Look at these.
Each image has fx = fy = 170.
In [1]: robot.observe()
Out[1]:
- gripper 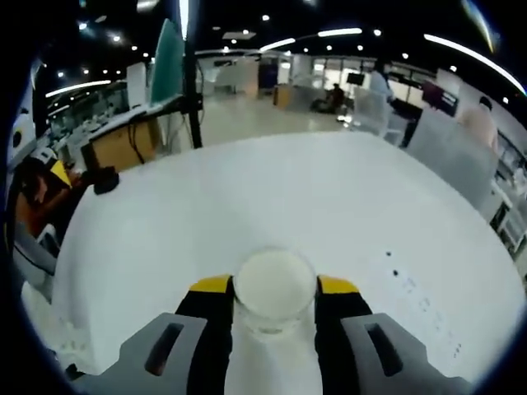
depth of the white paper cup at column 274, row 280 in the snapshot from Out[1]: 9.7 cm.
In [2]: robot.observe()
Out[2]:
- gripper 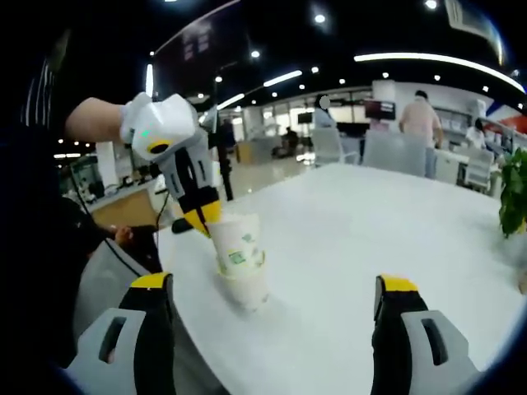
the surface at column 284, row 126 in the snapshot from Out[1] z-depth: 342.1 cm.
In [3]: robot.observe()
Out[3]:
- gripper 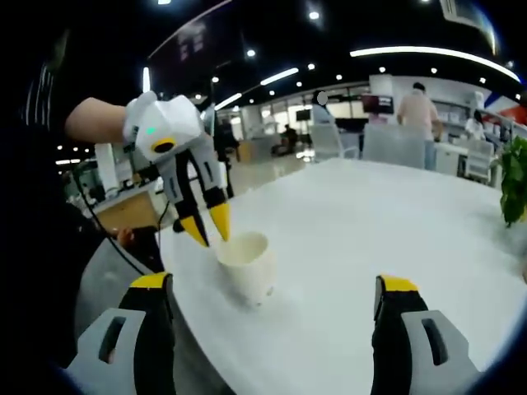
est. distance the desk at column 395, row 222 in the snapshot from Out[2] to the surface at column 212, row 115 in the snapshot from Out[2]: 72.8 cm.
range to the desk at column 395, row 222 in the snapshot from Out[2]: 41.9 cm.
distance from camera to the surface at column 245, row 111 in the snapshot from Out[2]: 534.7 cm.
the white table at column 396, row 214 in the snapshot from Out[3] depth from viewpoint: 41.6 cm.
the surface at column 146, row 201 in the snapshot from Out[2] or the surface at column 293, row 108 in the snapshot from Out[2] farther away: The surface at column 293, row 108 in the snapshot from Out[2].
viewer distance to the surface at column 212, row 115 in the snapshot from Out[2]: 58.5 cm.
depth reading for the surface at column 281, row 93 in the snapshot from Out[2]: 524.3 cm.
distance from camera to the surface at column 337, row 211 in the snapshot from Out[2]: 53.5 cm.
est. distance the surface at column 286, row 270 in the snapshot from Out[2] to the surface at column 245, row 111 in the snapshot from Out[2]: 600.4 cm.
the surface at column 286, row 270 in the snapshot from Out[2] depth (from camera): 33.1 cm.
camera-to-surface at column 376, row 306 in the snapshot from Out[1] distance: 15.2 cm.
